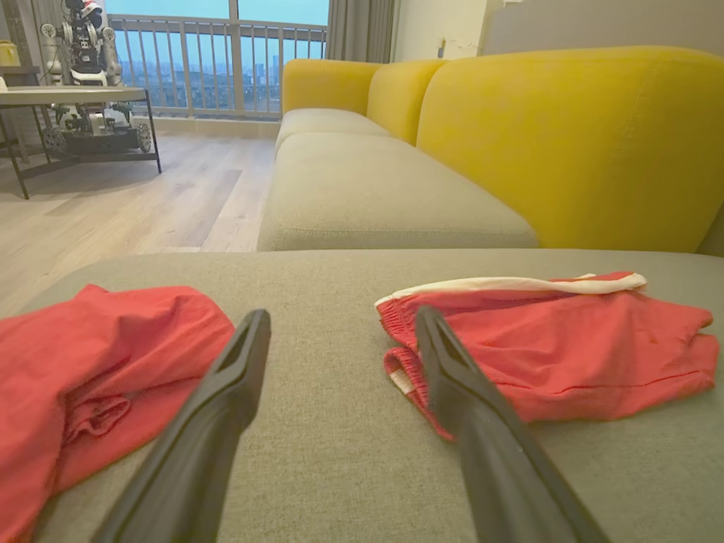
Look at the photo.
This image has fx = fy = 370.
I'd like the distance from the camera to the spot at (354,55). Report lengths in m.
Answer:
2.948 m
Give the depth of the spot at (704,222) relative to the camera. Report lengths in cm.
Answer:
69.1 cm
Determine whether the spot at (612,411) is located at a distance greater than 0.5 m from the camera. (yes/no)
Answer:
no
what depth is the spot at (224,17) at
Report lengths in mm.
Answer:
2836 mm
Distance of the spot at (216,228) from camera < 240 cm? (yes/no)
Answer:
yes
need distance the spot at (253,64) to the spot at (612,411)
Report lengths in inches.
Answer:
137.4 in
